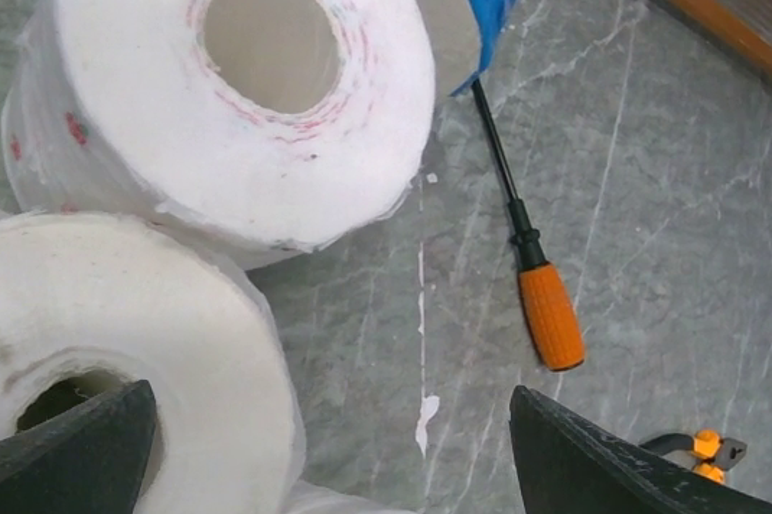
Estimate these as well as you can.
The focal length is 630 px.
Q1. Suppose the frame gets spun around a half turn. Would the white roll at column 44, row 302 then be to the right or left of the screwdriver at column 541, row 288?
a: right
b: left
A1. a

Q2. Which direction, right or left as seen in the image, should the screwdriver at column 541, row 288 be nudged to get it closer to the white roll at column 44, row 302?
a: left
b: right
A2. a

Q3. Suppose a sound pulse were emitted from the camera. Which would it hit sooner, the screwdriver at column 541, row 288 or the white roll at column 44, row 302?
a: the white roll
b: the screwdriver
A3. a

Q4. If a fog effect that thickens with distance were added to this image, which of the screwdriver at column 541, row 288 or the white roll at column 44, row 302 would look more washed out?
a: the screwdriver
b: the white roll
A4. a

